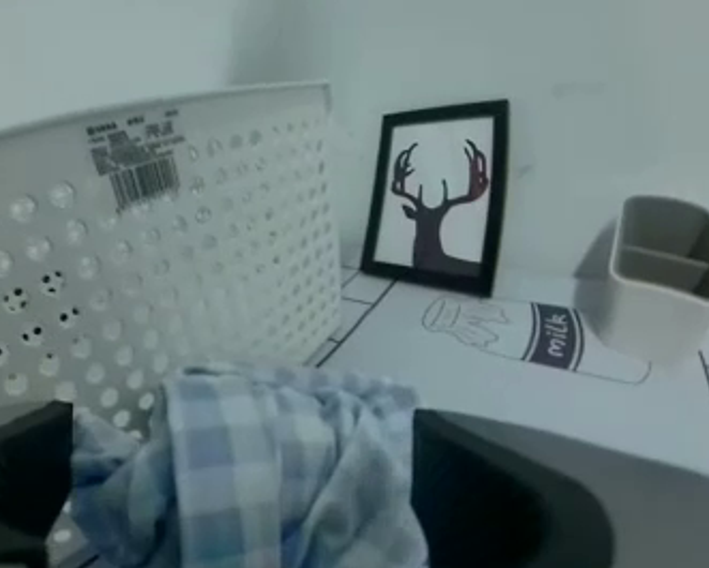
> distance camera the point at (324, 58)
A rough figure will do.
Maybe 42 cm.
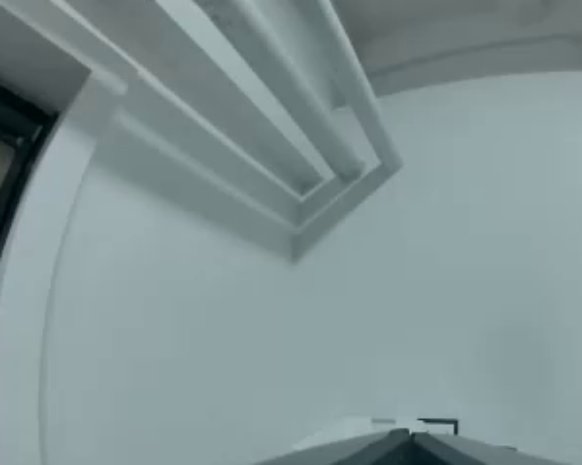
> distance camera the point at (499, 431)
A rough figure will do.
Maybe 67 cm.
